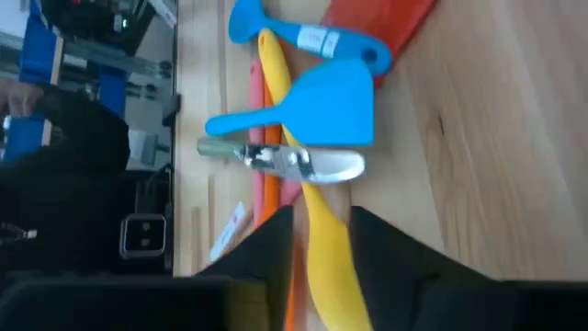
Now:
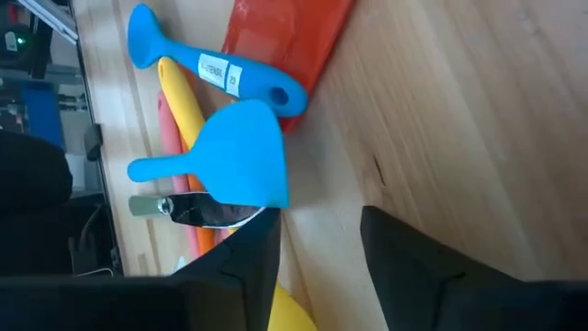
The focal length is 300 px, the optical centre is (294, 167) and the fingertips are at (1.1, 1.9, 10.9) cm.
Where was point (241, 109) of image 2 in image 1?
[337, 64]
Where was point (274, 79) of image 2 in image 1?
[367, 42]
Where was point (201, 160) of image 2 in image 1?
[290, 110]
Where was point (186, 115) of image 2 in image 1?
[278, 77]
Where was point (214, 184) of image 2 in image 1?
[299, 128]
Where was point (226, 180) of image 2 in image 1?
[312, 125]
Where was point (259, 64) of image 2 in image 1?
[354, 32]
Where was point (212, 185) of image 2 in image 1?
[297, 129]
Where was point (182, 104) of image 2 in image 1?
[275, 67]
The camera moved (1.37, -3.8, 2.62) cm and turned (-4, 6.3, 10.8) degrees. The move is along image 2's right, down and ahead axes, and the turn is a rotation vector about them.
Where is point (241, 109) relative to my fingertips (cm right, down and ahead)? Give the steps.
In image 1: (337, 64)
Lens distortion: small
Corrected for the turn = (337, 64) rotated by (4, -6.3, -10.8) degrees = (282, 37)
Parallax in y = 37 - 109 = -72 px
Pixels from centre = 37 - 167 = -130 px
Depth = (focal length · move down - pixels from centre · move ahead) / parallax = (300 · (-3.8) - (-130) · 2.62) / (-72) = (-1140 - (-340.6)) / (-72) = -799.4 / (-72) = 11.1 cm
Right of the camera = (x - centre x) · depth / focal length = (241 - 294) · 11.1 / 300 = -2.0 cm
Down from the camera = (y - centre y) · depth / focal length = (109 - 167) · 11.1 / 300 = -2.1 cm
From the fingertips = (right, down, depth) - fingertips = (-2.0, -2.1, 11.1) - (1.1, 1.9, 10.9) = (-3.1, -4.0, 0.2) cm
Between the fingers? no
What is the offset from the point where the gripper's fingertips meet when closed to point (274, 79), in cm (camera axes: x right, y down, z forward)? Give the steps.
In image 1: (367, 42)
Lens distortion: small
Corrected for the turn = (367, 42) rotated by (4, -6.3, -10.8) degrees = (308, 10)
Parallax in y = 10 - 79 = -69 px
Pixels from centre = 10 - 167 = -157 px
Depth = (focal length · move down - pixels from centre · move ahead) / parallax = (300 · (-3.8) - (-157) · 2.62) / (-69) = (-1140 - (-411.34)) / (-69) = -728.66 / (-69) = 10.6 cm
Right of the camera = (x - centre x) · depth / focal length = (274 - 294) · 10.6 / 300 = -0.7 cm
Down from the camera = (y - centre y) · depth / focal length = (79 - 167) · 10.6 / 300 = -3.1 cm
From the fingertips = (right, down, depth) - fingertips = (-0.7, -3.1, 10.6) - (1.1, 1.9, 10.9) = (-1.8, -5.0, -0.3) cm
Between the fingers? no
